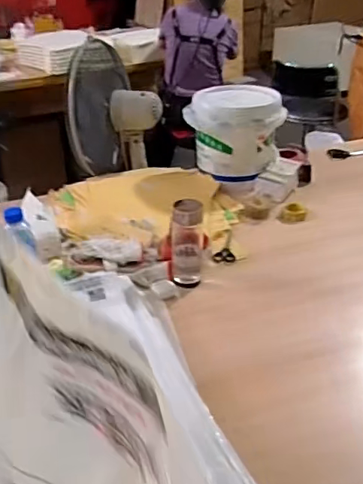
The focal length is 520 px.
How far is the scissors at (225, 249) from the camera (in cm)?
126.6
